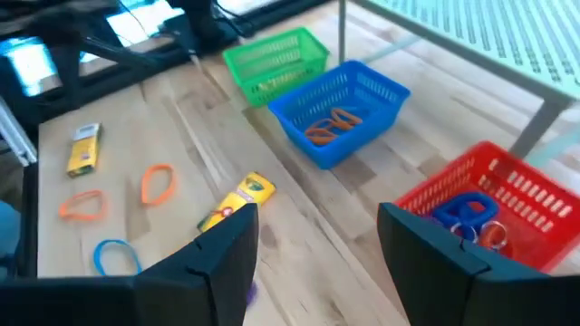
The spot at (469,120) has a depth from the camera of 40.3 cm.
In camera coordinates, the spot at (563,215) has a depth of 26.9 cm.
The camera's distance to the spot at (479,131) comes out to 38.8 cm.
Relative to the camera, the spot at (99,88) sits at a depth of 56.1 cm.
